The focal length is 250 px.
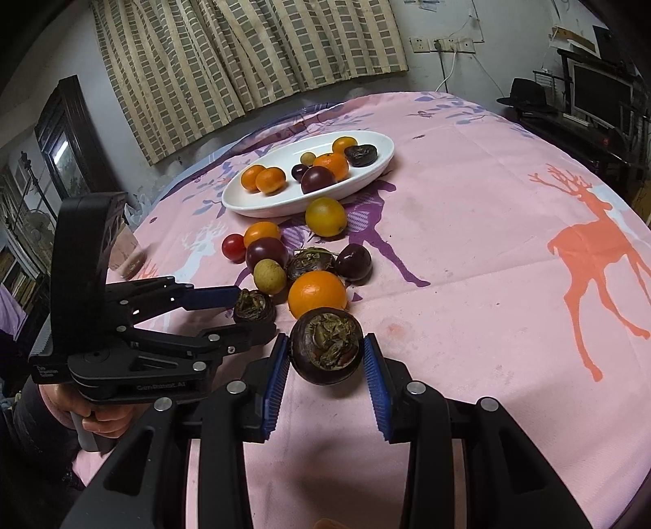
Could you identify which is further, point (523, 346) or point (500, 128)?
point (500, 128)

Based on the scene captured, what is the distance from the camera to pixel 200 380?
0.341 feet

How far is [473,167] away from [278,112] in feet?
3.575

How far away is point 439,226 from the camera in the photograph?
203mm

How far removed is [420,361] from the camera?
0.131m

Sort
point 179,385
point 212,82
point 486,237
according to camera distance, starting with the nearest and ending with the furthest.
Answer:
point 179,385 → point 486,237 → point 212,82

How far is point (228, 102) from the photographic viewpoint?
81.8 centimetres

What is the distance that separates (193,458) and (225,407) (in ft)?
0.367

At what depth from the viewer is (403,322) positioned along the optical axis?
0.501ft

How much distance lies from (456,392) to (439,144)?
1.149ft

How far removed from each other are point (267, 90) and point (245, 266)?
1.031 meters

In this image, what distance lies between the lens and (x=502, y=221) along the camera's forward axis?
18.1 centimetres

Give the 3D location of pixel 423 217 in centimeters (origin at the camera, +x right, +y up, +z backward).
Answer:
(9.0, 5.5, -21.8)

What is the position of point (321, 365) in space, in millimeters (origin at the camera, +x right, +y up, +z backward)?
(-3, -39, -106)

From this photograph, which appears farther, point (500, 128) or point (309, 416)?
point (500, 128)

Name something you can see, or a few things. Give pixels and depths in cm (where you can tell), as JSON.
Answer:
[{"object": "dark water chestnut", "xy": [327, 351]}, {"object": "pink tablecloth", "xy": [467, 252], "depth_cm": 17.3}]

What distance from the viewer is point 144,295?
0.152 m

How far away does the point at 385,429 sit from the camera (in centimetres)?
6.7
